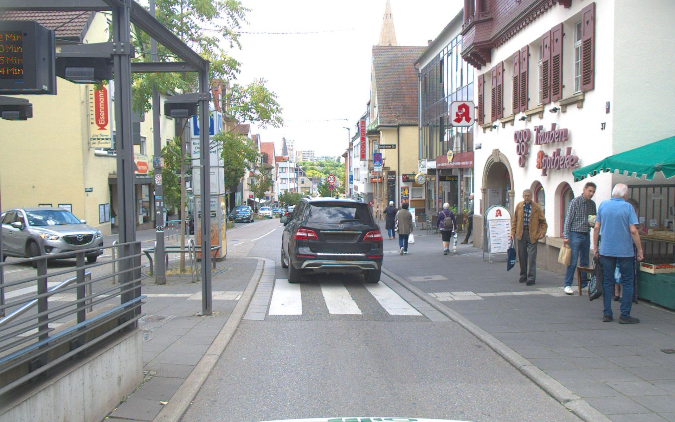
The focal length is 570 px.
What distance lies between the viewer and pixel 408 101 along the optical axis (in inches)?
1844

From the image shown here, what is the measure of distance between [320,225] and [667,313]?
5.86m

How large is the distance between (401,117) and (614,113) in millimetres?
36414

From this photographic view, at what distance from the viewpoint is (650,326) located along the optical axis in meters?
7.31

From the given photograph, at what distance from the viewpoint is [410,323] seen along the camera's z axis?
25.9ft

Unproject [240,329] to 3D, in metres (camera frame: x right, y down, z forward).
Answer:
(-1.31, 1.49, 7.31)

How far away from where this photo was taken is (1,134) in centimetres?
2632

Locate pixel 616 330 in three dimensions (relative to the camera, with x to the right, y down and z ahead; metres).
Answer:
(3.40, 1.45, 7.07)

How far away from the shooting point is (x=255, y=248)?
21.4 m

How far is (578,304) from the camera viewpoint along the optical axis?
346 inches

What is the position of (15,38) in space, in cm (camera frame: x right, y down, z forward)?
(-275, -135, 476)

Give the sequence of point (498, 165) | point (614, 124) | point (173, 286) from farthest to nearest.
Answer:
point (498, 165) > point (173, 286) > point (614, 124)

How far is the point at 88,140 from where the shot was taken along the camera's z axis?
26.6m

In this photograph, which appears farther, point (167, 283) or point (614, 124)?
point (167, 283)

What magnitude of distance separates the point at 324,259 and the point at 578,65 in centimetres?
663

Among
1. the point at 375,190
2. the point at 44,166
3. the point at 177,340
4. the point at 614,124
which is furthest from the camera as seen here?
the point at 375,190

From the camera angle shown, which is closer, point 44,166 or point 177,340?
point 177,340

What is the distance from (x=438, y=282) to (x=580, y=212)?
3323 millimetres

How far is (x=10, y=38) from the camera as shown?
188 inches

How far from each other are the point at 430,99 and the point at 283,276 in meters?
29.1

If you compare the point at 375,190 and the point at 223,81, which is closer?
the point at 223,81

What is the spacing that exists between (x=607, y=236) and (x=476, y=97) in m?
12.3

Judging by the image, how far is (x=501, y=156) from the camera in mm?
16319
